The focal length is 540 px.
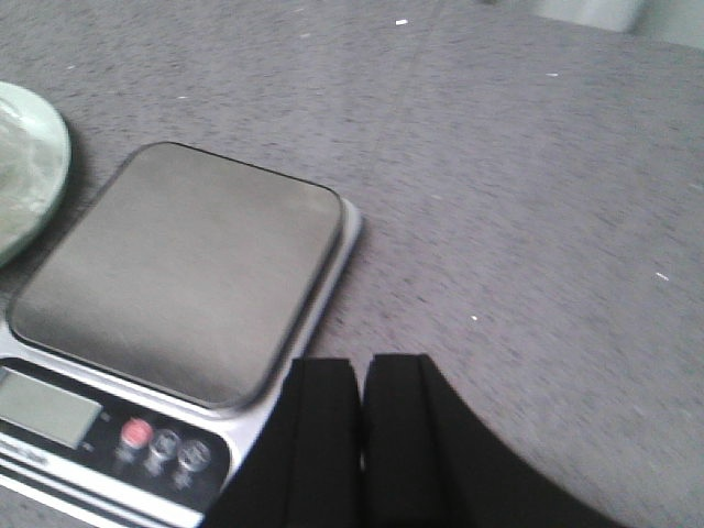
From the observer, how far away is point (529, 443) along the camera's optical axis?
27.8cm

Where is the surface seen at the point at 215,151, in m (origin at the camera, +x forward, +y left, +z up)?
(0.392, 0.096, 0.072)

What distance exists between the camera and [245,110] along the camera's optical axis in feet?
1.370

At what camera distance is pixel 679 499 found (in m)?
0.265

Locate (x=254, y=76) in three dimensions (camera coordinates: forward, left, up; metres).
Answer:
(0.441, 0.076, 0.142)

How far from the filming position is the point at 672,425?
0.941ft

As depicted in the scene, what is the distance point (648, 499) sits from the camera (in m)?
0.265

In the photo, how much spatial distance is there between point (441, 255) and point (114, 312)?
0.631 feet

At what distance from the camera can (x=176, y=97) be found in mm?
423

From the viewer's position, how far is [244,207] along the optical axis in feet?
1.031

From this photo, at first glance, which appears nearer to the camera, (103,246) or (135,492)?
(135,492)

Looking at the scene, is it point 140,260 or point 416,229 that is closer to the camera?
point 140,260

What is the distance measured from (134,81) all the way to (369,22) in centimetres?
20.9

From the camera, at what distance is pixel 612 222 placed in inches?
14.37

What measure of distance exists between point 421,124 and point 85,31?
0.300 metres

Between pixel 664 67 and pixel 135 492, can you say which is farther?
pixel 664 67

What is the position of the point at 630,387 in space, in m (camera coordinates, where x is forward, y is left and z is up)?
(0.298, -0.154, -0.074)

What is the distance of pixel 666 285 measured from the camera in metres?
0.338

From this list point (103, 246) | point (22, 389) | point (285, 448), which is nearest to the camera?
point (285, 448)

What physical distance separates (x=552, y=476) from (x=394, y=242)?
158 mm

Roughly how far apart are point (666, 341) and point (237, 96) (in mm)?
340

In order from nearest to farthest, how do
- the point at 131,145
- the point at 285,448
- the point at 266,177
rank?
the point at 285,448
the point at 266,177
the point at 131,145
